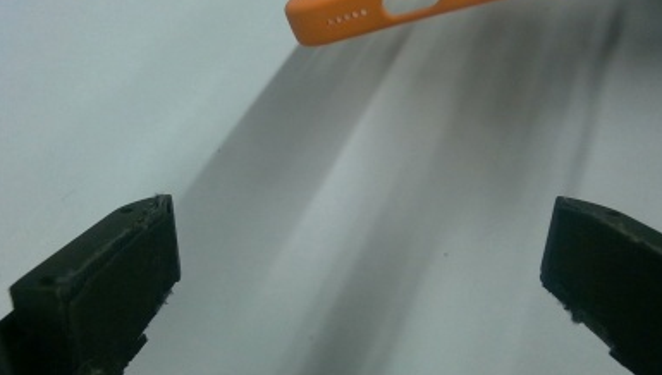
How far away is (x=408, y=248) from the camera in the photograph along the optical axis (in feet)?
0.594

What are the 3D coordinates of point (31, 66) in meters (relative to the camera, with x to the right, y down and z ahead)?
(-0.180, -0.073, 0.220)

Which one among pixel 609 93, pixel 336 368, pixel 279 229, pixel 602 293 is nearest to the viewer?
pixel 602 293

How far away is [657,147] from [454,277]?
0.142 metres

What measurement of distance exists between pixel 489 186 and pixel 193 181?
153 mm

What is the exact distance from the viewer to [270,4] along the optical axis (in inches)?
9.57

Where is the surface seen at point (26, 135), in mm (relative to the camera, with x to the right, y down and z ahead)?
(-167, -29, 201)

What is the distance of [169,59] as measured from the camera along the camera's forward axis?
223 millimetres

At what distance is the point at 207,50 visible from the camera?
0.743ft

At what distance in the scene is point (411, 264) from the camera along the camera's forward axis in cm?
17.8

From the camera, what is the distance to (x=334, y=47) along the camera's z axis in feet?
0.753

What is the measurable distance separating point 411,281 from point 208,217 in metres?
0.103

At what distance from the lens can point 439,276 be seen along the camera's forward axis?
0.176 meters

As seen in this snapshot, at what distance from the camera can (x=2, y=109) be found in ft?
0.680

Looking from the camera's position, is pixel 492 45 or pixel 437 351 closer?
pixel 437 351

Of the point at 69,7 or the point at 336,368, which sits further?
the point at 69,7

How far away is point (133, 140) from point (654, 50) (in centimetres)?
31.8

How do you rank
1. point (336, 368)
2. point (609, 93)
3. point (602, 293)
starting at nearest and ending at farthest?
1. point (602, 293)
2. point (336, 368)
3. point (609, 93)

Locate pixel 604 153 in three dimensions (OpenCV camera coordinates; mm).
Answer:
(150, -18, 205)

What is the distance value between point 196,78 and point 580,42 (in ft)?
0.786

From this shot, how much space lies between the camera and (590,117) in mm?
214

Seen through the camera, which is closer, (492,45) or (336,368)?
(336,368)

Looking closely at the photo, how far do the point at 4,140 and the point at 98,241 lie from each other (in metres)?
0.195
